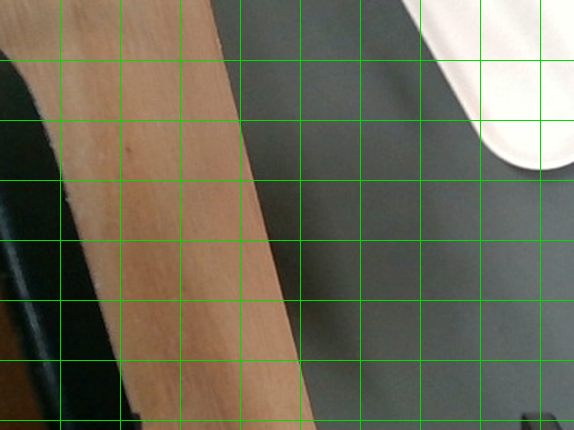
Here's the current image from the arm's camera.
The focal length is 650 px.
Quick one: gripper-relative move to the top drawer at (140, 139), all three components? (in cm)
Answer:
5.1 centimeters left, 6.8 centimeters up and 2.7 centimeters forward
